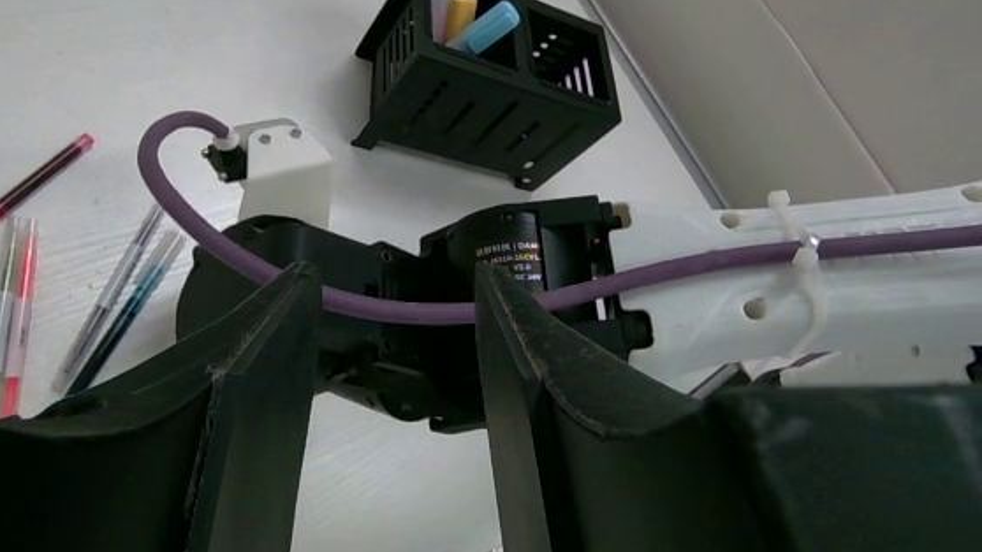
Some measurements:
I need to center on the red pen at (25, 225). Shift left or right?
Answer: left
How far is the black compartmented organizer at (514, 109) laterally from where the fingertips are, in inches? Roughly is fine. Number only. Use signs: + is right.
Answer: 3
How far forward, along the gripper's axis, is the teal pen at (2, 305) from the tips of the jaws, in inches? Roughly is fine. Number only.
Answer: 5
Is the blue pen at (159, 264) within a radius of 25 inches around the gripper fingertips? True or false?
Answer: true
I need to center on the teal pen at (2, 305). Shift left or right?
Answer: left
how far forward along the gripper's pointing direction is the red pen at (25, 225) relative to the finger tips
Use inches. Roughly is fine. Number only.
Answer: 7
